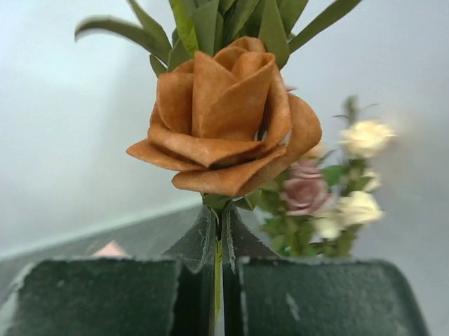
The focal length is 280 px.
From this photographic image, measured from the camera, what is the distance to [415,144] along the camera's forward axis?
1.018ft

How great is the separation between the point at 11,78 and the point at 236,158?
2.317 ft

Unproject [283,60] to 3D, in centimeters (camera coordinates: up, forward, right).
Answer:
(4.1, 10.4, 2.3)

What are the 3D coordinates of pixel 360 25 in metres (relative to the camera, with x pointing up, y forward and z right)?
(0.182, 0.344, 0.175)

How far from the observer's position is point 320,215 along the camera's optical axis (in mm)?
302

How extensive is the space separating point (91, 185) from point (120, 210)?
12.5cm

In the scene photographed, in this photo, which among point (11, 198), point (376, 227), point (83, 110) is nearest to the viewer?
point (376, 227)

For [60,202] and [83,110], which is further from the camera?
[60,202]

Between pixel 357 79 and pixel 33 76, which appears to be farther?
pixel 33 76

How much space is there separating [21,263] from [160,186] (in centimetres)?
44.0

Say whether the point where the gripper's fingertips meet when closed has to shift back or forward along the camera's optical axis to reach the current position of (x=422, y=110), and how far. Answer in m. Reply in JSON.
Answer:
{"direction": "forward", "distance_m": 0.144}

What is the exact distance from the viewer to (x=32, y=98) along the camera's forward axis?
622 mm

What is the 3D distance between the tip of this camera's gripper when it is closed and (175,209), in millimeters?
763

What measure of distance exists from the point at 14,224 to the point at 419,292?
0.94m

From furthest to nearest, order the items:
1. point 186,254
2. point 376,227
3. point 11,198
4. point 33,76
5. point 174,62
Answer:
1. point 11,198
2. point 33,76
3. point 376,227
4. point 174,62
5. point 186,254

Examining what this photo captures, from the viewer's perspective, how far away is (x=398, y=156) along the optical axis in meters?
0.34

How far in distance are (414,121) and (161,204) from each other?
2.417ft

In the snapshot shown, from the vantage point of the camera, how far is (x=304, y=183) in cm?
28.9

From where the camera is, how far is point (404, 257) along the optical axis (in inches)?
14.63

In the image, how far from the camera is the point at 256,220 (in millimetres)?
816

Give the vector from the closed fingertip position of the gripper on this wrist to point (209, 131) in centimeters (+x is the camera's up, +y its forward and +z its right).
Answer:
(3.3, -5.4, -0.3)

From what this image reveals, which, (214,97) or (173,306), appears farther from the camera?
(214,97)

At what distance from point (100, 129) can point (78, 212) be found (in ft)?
0.92

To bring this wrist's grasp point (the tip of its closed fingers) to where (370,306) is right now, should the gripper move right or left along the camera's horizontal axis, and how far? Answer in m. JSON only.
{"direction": "right", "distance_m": 0.018}

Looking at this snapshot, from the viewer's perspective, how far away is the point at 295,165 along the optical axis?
1.010ft

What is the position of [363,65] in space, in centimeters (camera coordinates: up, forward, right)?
(13.5, 35.5, 18.4)

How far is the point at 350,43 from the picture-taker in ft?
1.22
